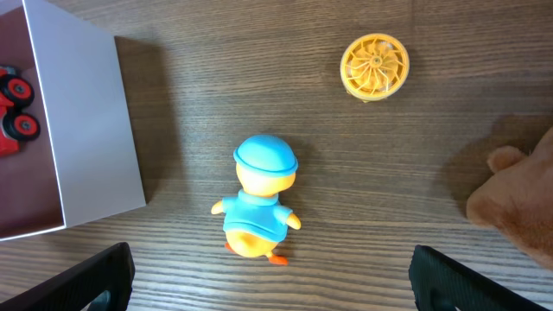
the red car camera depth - 0.310m
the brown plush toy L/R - right
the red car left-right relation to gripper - left
